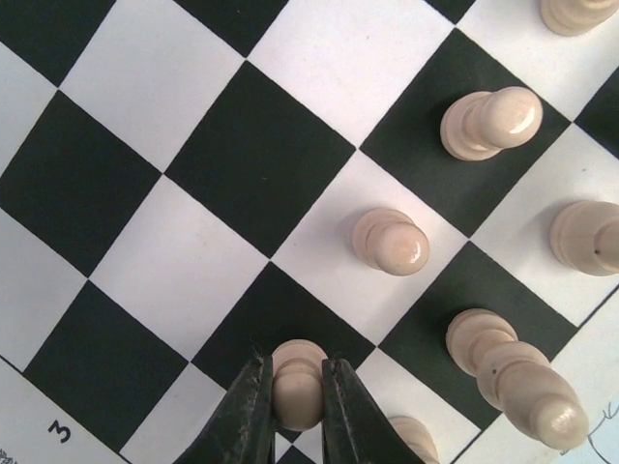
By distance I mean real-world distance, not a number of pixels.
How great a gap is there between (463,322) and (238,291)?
2.32 inches

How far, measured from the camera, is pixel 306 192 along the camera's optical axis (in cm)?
11.0

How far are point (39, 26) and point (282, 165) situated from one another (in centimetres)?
7.6

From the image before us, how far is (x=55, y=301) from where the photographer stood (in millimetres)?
116

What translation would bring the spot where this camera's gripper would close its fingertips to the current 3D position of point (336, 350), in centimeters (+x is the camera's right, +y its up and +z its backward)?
(1.0, 0.2, -1.9)

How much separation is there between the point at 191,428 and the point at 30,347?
0.173 feet

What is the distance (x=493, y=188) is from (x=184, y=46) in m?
0.09

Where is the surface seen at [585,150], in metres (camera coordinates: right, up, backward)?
(0.068, 0.020, -0.106)

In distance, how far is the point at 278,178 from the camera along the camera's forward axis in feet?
0.36

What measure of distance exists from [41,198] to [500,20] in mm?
129

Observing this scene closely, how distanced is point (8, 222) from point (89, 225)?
2.5cm

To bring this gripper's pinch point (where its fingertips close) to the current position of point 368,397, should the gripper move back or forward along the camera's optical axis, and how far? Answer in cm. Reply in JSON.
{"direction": "back", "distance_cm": 2.3}

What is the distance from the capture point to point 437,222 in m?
0.11

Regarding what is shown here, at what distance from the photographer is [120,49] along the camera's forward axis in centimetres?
10.8

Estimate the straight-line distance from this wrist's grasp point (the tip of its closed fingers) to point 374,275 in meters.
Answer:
0.04

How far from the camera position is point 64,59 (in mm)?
109

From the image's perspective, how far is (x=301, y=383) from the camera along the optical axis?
8.6 centimetres

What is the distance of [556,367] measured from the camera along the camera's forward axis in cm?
11.3

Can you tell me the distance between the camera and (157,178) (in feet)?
0.36

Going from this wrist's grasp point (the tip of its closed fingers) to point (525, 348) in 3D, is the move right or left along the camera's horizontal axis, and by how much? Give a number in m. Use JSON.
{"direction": "right", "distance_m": 0.048}

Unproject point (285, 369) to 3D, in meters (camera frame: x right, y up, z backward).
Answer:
(-0.005, -0.030, -0.091)

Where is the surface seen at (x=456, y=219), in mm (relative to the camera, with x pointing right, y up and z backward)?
(38, 3, -110)
